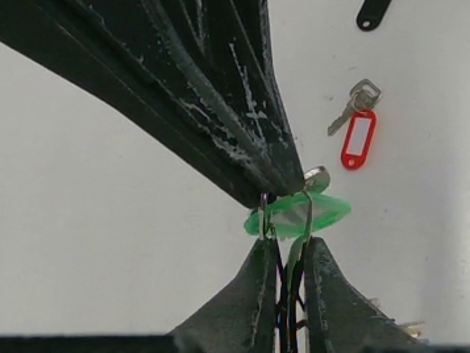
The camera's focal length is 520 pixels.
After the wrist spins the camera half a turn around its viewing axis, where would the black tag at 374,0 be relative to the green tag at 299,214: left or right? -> Left
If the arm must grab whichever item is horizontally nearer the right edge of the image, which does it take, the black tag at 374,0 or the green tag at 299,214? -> The black tag
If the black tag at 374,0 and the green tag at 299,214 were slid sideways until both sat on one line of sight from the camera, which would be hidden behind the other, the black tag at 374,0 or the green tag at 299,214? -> The black tag
